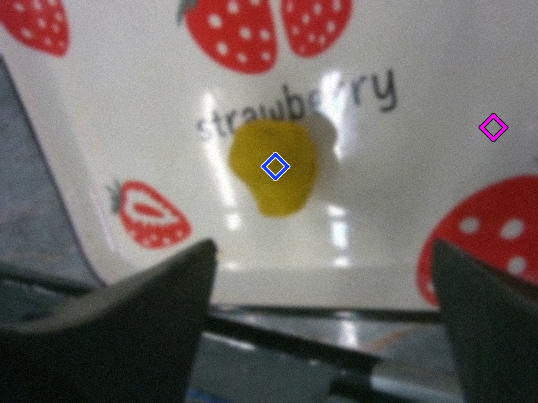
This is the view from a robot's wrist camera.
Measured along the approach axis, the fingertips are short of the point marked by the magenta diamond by 3 centimetres.
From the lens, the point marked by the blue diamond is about 15 centimetres away.
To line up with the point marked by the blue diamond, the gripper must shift left.
